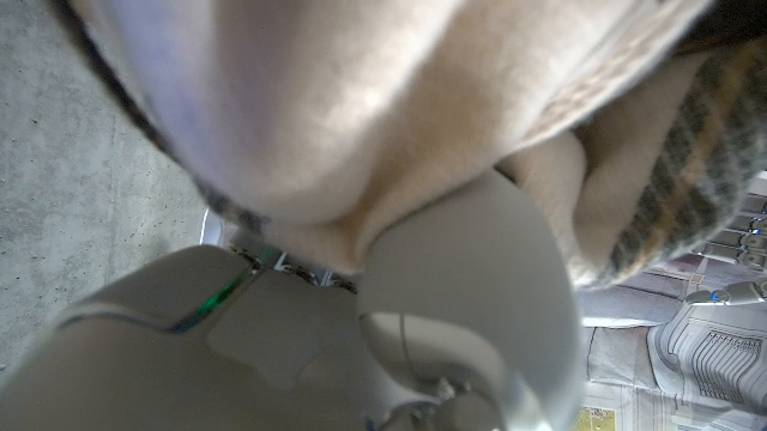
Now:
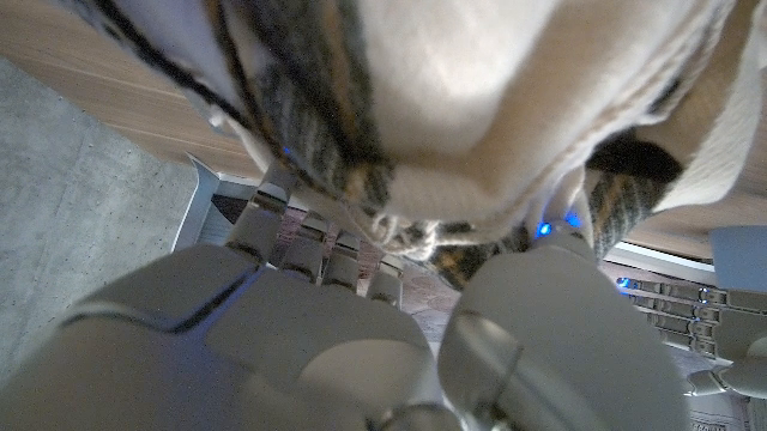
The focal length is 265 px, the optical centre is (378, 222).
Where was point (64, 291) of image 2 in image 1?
[136, 212]
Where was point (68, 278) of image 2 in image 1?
[137, 201]
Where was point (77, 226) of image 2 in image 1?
[132, 155]
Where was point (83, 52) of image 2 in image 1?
out of view
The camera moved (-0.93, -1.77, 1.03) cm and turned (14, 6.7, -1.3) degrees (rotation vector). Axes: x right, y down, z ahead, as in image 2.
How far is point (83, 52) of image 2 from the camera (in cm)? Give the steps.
Same point in image 1: out of view, so can't triangulate
Estimated depth ≈ 30.0 cm
